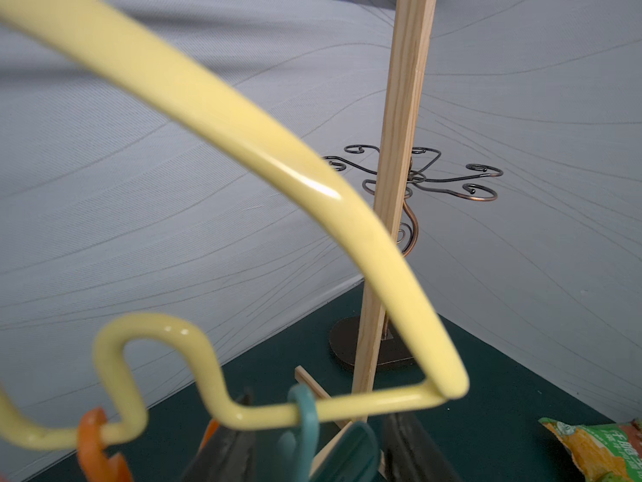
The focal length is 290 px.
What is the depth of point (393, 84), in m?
0.217
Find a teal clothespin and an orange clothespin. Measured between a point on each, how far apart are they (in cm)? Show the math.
Teal clothespin: pixel (298, 440), depth ~ 7.8 cm
Orange clothespin: pixel (106, 471), depth ~ 8.1 cm
Offset in the image plane ~ 5.5 cm
Depth offset = 8.1 - 7.8 = 0.3 cm
Total distance = sqrt(offset in the image plane**2 + depth offset**2) = sqrt(5.5**2 + 0.3**2) = 5.5 cm
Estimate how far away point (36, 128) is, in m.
0.284
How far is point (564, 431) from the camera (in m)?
0.399
